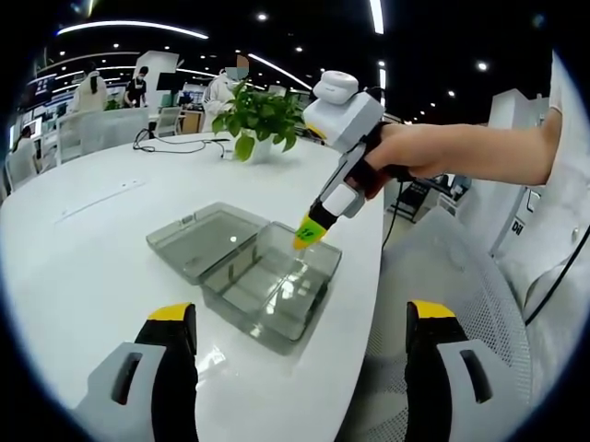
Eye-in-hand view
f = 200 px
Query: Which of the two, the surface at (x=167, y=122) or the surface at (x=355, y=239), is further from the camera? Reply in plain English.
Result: Between the surface at (x=167, y=122) and the surface at (x=355, y=239), the greater distance from the camera belongs to the surface at (x=167, y=122).
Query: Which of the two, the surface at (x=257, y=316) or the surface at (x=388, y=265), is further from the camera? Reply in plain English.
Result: Between the surface at (x=257, y=316) and the surface at (x=388, y=265), the greater distance from the camera belongs to the surface at (x=388, y=265).
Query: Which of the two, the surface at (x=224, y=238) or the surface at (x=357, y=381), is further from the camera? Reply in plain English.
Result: Between the surface at (x=224, y=238) and the surface at (x=357, y=381), the greater distance from the camera belongs to the surface at (x=224, y=238).
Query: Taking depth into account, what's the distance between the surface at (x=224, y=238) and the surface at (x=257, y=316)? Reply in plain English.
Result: From the surface at (x=224, y=238) to the surface at (x=257, y=316) it is 0.120 meters.
